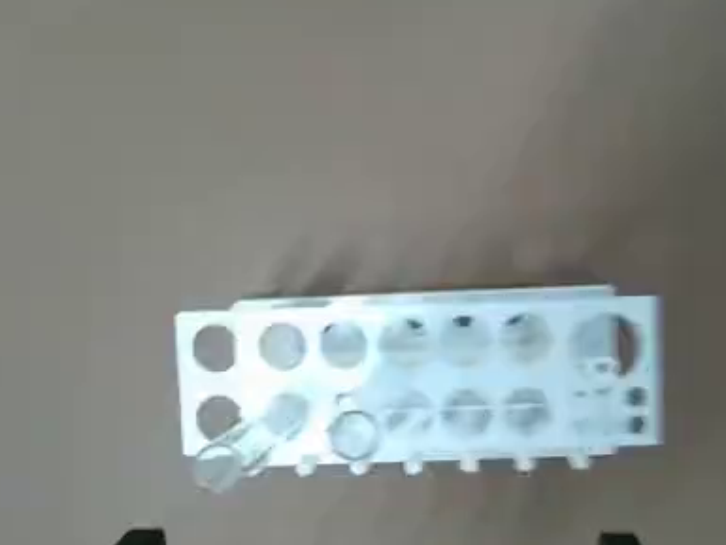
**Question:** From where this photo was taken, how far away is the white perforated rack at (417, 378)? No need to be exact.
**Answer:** approximately 34 centimeters

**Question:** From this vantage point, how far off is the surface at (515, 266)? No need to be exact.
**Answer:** approximately 42 centimeters

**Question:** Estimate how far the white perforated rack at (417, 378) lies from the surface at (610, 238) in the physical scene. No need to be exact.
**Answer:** approximately 16 centimeters

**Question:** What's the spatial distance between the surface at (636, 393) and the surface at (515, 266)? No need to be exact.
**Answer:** approximately 12 centimeters

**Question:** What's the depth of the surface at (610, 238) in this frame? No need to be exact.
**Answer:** approximately 42 centimeters

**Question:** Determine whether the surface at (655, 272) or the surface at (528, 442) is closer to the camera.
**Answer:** the surface at (528, 442)

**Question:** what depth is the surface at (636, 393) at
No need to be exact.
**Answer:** approximately 33 centimeters

